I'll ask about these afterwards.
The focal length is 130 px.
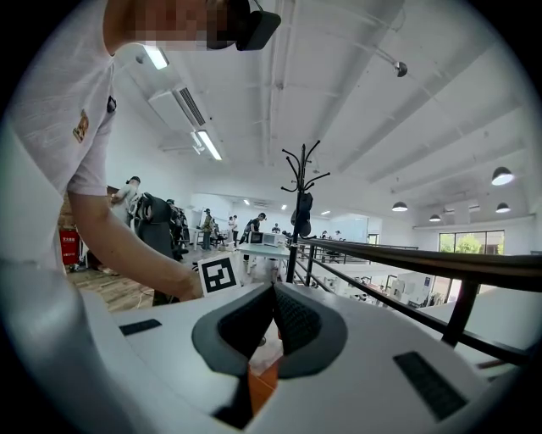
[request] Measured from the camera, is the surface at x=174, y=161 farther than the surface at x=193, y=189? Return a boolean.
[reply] False
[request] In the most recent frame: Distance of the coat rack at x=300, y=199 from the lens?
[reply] 0.87 m
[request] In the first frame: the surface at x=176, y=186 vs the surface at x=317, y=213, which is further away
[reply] The surface at x=317, y=213
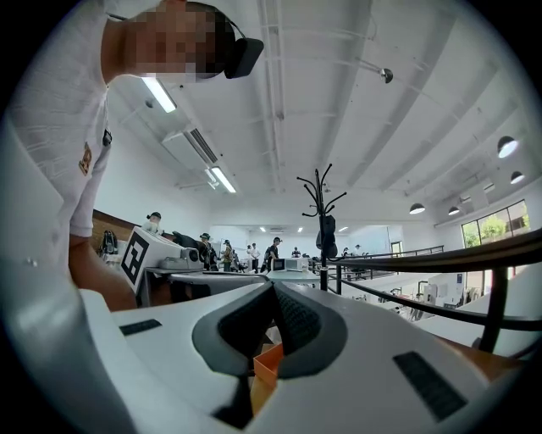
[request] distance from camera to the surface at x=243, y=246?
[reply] 5.12 m
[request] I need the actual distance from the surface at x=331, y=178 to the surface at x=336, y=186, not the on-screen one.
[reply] 0.46 m
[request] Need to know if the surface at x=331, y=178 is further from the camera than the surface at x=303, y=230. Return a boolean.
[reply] False
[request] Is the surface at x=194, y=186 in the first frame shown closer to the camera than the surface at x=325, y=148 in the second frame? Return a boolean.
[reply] False
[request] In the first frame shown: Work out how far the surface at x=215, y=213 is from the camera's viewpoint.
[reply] 4.97 m
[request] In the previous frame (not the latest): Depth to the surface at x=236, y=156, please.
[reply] 4.26 m
